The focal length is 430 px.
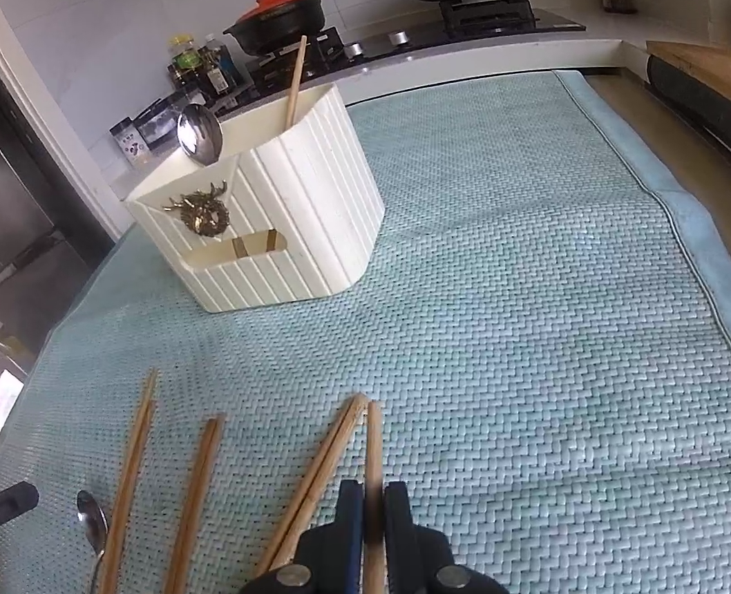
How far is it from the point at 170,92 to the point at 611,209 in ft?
3.89

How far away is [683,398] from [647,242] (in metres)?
0.12

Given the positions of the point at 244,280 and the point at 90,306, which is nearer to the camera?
the point at 244,280

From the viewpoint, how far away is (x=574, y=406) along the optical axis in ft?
0.61

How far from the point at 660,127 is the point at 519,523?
1.475ft

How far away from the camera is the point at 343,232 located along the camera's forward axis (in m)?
0.29

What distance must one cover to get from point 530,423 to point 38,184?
1078 millimetres

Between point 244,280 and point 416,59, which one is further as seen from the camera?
point 416,59

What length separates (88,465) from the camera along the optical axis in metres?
0.28

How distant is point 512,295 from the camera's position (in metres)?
0.25

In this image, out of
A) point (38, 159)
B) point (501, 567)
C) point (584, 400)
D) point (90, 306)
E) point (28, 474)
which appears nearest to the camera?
point (501, 567)

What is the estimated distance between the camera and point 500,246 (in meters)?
0.29

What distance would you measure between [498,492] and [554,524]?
0.101 ft

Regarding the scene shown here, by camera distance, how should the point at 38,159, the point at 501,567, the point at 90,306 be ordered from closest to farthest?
1. the point at 501,567
2. the point at 90,306
3. the point at 38,159

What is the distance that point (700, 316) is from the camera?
195 mm

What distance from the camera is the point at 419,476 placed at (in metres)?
0.19

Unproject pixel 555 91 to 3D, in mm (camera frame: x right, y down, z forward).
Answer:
(249, -290, 487)

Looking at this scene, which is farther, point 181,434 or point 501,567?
point 181,434

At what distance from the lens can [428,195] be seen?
0.38 meters

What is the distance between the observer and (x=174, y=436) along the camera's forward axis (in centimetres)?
26.1

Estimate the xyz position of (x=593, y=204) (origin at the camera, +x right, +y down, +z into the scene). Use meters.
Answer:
(0.167, -0.076, 0.279)

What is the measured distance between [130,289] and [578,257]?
1.559 ft

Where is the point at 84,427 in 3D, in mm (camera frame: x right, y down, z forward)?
(-260, 107, 315)
